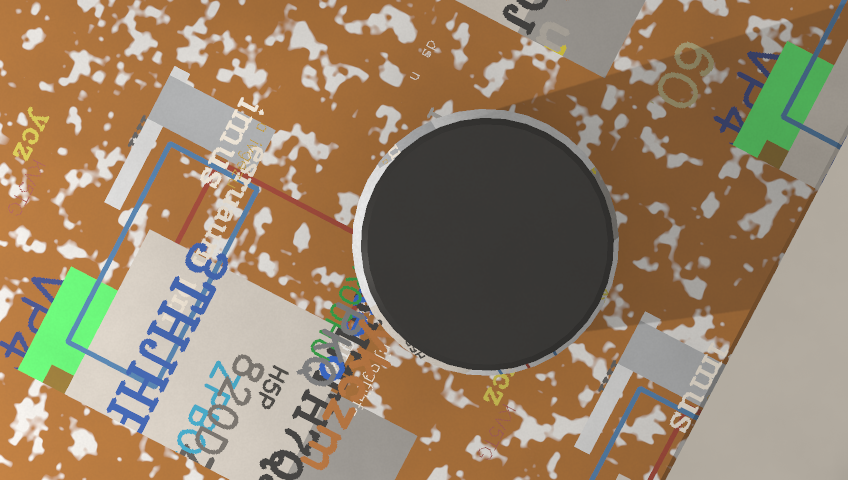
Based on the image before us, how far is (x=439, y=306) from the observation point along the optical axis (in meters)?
0.582

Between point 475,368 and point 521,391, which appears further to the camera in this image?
point 521,391

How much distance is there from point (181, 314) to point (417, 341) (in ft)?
0.511

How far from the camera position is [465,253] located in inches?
22.90

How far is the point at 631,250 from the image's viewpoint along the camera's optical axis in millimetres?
711

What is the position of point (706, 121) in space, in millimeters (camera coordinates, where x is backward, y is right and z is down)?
(-709, 103, -43)

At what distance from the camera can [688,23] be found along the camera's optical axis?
0.708 metres

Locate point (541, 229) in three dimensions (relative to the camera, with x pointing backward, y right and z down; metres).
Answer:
(-0.581, 0.035, -0.003)

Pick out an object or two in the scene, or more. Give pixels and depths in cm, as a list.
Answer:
- jar [485,242]: 58.1 cm

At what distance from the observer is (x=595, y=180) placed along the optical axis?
1.911 feet

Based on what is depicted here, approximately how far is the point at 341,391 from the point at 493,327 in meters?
0.143

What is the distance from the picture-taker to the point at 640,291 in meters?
0.711

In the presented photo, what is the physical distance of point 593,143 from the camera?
71.0 cm

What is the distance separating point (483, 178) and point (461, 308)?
0.039m

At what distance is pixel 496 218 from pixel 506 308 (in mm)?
27

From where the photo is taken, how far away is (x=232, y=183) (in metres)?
0.710

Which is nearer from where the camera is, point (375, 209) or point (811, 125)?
point (375, 209)
